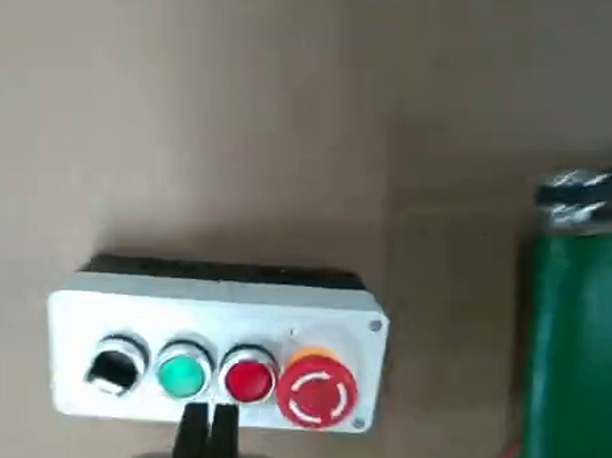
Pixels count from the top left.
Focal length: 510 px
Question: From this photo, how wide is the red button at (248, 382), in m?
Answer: 0.024

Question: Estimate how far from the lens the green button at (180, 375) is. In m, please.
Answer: 0.252

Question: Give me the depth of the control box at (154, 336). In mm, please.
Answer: 257

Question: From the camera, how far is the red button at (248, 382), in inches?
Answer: 9.9

